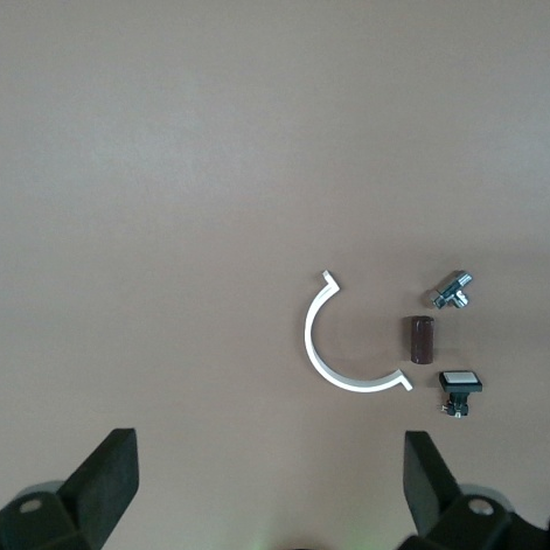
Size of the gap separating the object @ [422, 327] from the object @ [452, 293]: 0.015 meters
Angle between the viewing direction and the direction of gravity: 11°
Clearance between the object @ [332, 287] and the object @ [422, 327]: 0.021 meters
